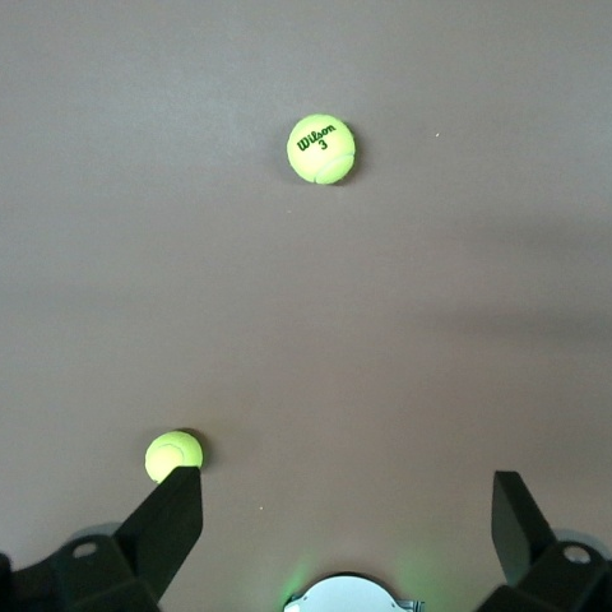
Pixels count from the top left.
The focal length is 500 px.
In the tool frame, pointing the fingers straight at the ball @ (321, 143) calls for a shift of 4.6 centimetres left and 19.8 centimetres up.
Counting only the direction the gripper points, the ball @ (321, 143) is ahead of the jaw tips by 33.7 centimetres.
